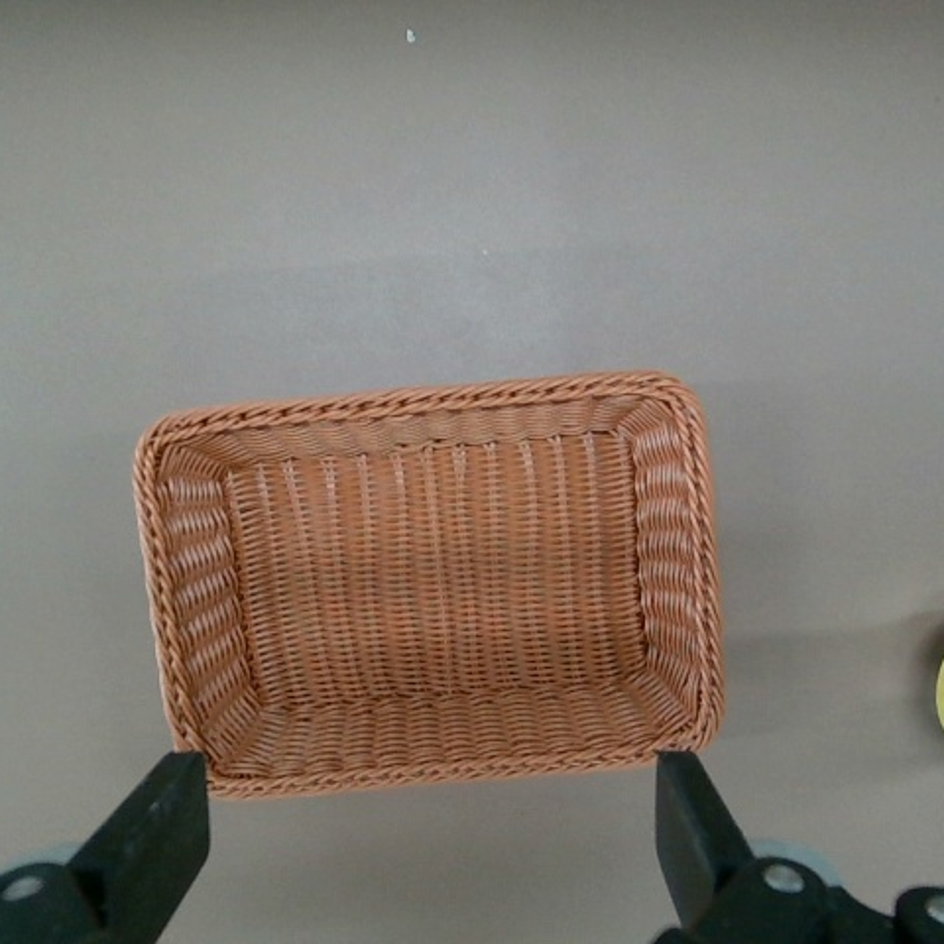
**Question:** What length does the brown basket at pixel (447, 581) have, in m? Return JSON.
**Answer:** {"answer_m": 0.338}

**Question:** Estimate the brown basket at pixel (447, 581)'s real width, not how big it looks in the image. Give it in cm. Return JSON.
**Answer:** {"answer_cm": 23.8}

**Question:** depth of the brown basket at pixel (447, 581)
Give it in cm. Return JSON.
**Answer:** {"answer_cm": 51.4}

